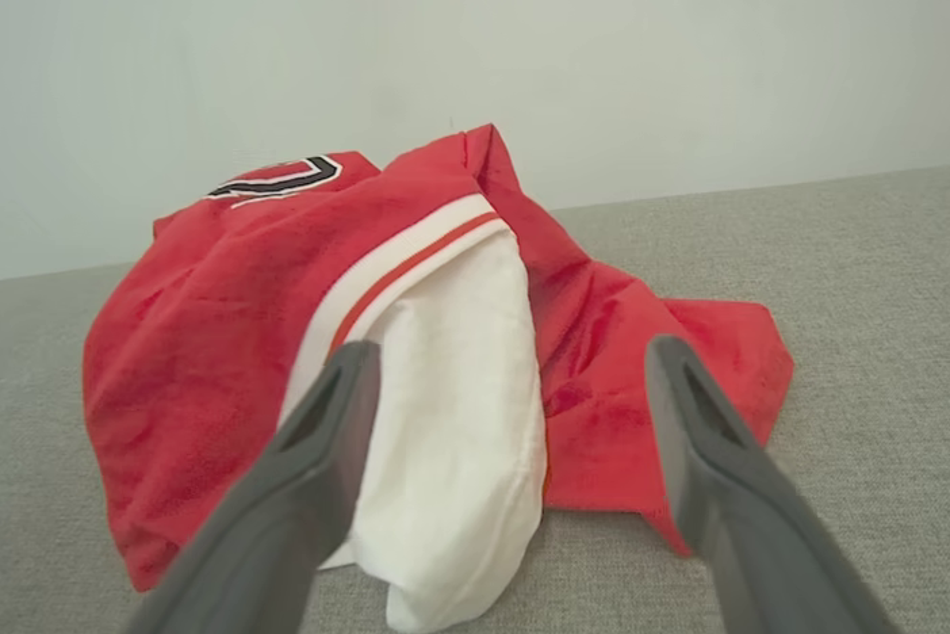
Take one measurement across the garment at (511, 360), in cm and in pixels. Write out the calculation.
Actual size ≈ 23.8 cm
Opposite edges: (98, 456), (755, 305)
Size in pixels = sqrt((755 - 98)^2 + (456 - 305)^2) = 674 px
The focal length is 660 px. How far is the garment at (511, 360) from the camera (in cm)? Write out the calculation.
Distance = focal length * actual size / size in pixels = 660 * 23.8 / 674 = 23.3 cm
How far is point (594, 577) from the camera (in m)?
0.20
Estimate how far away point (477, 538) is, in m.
0.19
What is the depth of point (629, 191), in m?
0.63
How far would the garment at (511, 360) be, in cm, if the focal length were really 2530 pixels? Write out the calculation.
Distance = focal length * actual size / size in pixels = 2530 * 23.8 / 674 = 89.3 cm
